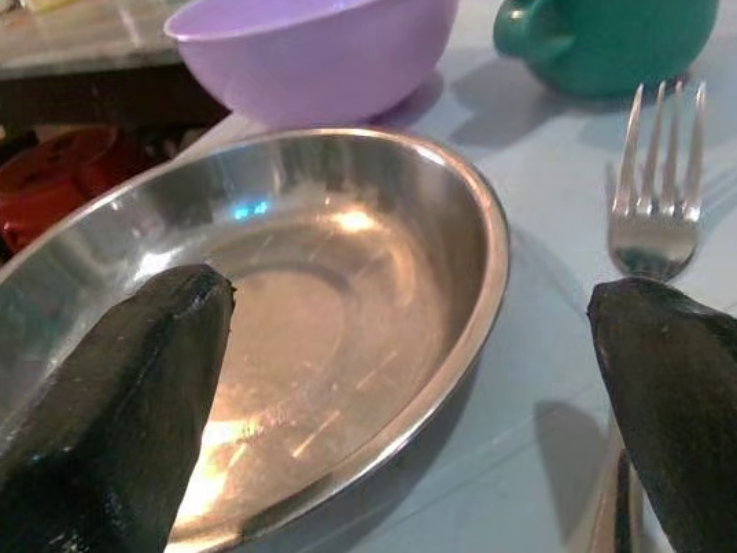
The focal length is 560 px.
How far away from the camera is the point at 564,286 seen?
0.510 ft

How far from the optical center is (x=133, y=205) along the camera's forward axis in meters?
0.205

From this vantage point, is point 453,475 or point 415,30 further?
point 415,30

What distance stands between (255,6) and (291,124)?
98 mm

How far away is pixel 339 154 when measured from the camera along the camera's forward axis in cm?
19.3

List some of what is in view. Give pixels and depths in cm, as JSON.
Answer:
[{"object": "fork", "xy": [653, 205], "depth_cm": 16.8}]

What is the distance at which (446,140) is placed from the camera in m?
0.239

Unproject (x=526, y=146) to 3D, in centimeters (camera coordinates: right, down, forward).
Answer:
(6.3, -5.1, 21.7)

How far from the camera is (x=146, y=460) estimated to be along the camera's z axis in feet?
0.218

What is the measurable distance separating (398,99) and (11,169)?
115.1cm

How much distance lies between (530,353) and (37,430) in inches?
4.42

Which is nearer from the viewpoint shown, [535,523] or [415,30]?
[535,523]

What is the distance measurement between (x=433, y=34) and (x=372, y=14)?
0.034 m

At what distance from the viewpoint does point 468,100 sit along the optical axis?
0.260m

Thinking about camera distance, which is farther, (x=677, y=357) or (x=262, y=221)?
(x=262, y=221)

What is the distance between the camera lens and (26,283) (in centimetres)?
18.3

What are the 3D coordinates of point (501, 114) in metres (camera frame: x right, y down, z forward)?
(0.059, -0.071, 0.242)

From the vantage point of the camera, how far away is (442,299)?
15.4 centimetres
